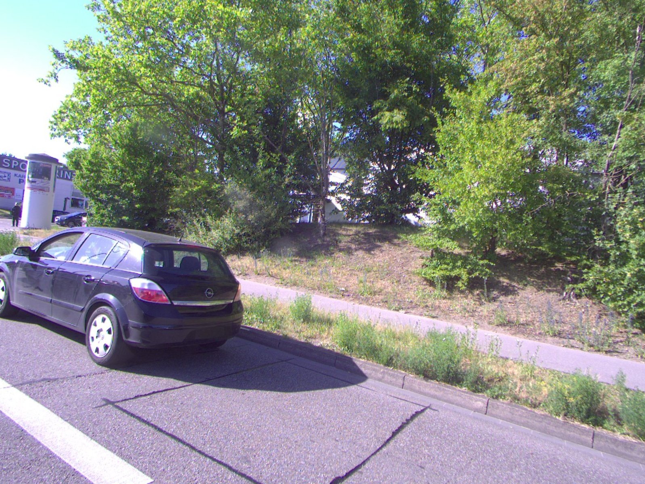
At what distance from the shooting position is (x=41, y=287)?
16.6 feet

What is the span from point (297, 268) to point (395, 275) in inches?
123

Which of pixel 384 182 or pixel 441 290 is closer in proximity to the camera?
pixel 441 290

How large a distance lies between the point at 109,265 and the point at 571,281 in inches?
380

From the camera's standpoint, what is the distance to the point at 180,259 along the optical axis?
14.9 feet

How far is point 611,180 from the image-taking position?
8303 millimetres

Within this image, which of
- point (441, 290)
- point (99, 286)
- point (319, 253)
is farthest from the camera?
point (319, 253)

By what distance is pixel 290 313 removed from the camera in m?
7.57

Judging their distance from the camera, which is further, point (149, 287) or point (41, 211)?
point (41, 211)

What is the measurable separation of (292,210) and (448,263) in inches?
325

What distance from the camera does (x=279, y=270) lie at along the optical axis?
41.8 feet

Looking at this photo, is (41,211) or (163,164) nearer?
(163,164)

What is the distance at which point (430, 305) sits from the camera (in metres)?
9.69

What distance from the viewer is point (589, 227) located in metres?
9.36

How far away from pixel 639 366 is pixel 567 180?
450 centimetres

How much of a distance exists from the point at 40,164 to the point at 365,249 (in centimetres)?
1920

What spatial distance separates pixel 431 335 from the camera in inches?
260

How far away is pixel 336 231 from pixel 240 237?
3751mm

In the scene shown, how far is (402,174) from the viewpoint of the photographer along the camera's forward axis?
1484 centimetres

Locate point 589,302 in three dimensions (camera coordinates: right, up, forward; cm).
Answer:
(624, -136, 911)

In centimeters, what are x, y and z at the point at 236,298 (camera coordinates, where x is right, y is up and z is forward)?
(-103, -66, 481)

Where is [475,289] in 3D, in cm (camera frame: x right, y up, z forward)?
(404, -121, 1041)

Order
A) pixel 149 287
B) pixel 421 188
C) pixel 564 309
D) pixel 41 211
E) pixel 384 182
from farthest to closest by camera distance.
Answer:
pixel 41 211 → pixel 384 182 → pixel 421 188 → pixel 564 309 → pixel 149 287
